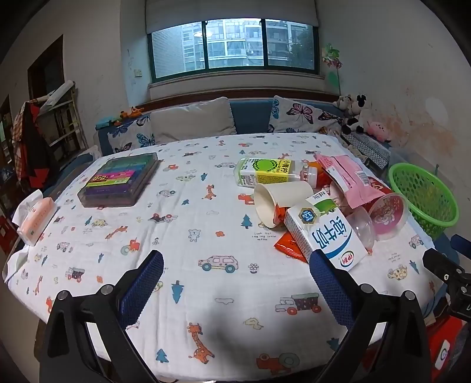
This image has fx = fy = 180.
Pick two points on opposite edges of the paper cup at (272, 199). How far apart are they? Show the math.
Physical size ≈ 8.4 cm
Opposite edges: (257, 213), (294, 181)
Apparent size = √((294 − 257)² + (213 − 181)²) = 49 px
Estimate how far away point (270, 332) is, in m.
0.159
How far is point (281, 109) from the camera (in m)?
1.174
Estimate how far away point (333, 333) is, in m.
0.143
